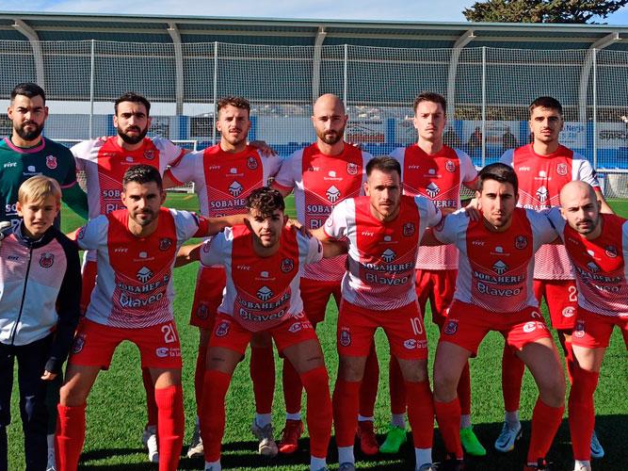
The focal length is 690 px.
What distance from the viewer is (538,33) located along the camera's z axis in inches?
843

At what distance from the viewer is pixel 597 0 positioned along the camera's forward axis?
34.2 meters

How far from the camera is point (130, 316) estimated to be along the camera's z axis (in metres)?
3.49

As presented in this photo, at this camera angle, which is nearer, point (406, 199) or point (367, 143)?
point (406, 199)

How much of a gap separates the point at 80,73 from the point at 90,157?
15.5 meters

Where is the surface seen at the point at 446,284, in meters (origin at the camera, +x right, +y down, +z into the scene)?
(0.82, 0.30, 4.28)

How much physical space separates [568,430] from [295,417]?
1686mm

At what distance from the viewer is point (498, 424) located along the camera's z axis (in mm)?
4329

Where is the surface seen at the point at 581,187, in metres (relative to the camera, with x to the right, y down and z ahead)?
(1.35, -0.24, 3.49)

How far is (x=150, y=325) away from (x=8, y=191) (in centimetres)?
108

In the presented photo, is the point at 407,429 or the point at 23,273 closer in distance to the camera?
the point at 23,273

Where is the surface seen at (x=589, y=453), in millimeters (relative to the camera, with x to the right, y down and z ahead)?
(1410, 1114, 3546)

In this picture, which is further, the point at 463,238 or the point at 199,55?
the point at 199,55

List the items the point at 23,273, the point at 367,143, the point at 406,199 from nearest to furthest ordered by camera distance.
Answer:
the point at 23,273
the point at 406,199
the point at 367,143

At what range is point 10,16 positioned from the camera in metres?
20.6

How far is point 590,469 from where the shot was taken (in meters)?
3.62

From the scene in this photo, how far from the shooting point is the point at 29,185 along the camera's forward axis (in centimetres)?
324

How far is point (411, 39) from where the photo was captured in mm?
22118

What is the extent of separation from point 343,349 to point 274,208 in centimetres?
85

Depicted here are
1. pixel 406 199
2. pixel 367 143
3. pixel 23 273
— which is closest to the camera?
pixel 23 273

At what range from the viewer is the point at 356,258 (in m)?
3.85

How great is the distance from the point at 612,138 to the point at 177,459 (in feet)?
58.6

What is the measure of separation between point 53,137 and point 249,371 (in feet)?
50.5
